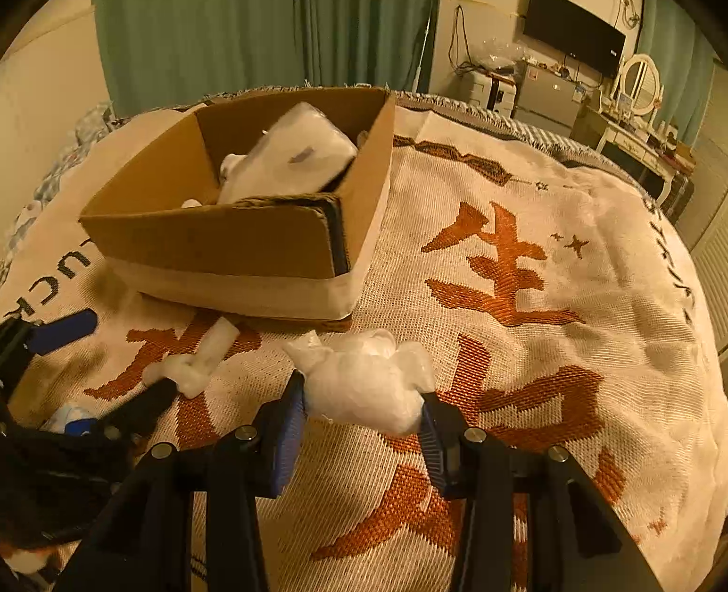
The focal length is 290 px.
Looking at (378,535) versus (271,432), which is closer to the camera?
(271,432)

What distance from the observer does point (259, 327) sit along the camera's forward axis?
0.198 metres

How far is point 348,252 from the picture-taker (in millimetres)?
140

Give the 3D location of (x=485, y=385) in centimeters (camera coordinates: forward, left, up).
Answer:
(17.7, -8.2, -6.0)

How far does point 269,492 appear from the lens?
6.1 cm

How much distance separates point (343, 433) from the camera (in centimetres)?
15.0

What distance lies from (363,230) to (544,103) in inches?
70.26

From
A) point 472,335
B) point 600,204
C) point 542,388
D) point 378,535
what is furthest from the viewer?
point 600,204

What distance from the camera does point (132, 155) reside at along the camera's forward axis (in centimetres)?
31.3

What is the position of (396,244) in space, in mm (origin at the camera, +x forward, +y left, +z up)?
(248, -28, 44)

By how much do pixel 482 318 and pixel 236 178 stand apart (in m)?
0.190

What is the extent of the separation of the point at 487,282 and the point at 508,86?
63.07 inches

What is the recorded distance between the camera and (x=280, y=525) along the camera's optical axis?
4.57 inches

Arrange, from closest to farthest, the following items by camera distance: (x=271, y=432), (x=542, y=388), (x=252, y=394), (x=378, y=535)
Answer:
(x=271, y=432) → (x=378, y=535) → (x=542, y=388) → (x=252, y=394)

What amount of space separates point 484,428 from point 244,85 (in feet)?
5.536

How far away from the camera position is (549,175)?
0.323 metres

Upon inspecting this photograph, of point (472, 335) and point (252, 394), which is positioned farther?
point (472, 335)

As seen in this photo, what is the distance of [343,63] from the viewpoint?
159.1 cm

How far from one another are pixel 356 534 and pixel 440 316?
151 millimetres

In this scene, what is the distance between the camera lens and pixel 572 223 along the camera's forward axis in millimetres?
262

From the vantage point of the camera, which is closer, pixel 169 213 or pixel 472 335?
pixel 169 213

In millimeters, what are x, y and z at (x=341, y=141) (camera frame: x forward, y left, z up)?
(129, 11, 76)

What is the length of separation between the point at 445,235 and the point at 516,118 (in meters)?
1.626
